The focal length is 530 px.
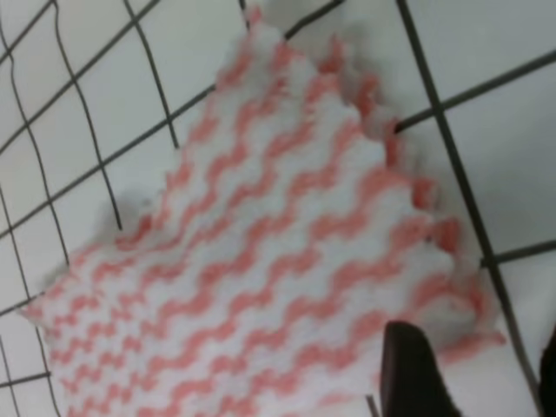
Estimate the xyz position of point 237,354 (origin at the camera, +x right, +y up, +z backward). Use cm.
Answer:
(-1.1, -4.4, -18.0)

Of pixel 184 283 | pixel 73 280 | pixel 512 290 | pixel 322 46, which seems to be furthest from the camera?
pixel 73 280

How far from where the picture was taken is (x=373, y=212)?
145 mm

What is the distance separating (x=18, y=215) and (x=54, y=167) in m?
0.043

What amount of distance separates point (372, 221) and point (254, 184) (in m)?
0.042

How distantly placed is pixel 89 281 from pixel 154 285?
0.134 feet

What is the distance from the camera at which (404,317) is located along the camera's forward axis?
13.8 cm

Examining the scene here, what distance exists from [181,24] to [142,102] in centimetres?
3.5

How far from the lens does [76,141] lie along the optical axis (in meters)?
0.236

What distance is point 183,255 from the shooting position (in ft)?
0.626

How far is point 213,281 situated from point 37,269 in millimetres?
131

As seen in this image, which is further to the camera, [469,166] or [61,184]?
[61,184]

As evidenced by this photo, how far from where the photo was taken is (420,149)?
0.143 meters

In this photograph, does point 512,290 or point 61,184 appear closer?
point 512,290

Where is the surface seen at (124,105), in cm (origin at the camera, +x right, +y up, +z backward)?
(-5.8, 4.8, -21.3)

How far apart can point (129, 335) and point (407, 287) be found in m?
0.122

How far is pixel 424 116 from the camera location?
0.462ft

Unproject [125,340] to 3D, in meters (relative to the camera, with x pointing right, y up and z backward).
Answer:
(-0.058, -0.048, -0.216)

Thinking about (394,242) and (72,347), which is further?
(72,347)

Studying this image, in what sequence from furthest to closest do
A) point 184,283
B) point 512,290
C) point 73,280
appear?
point 73,280
point 184,283
point 512,290

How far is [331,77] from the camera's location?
5.74 inches

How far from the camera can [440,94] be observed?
0.452ft

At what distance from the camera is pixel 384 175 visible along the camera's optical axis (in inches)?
5.56
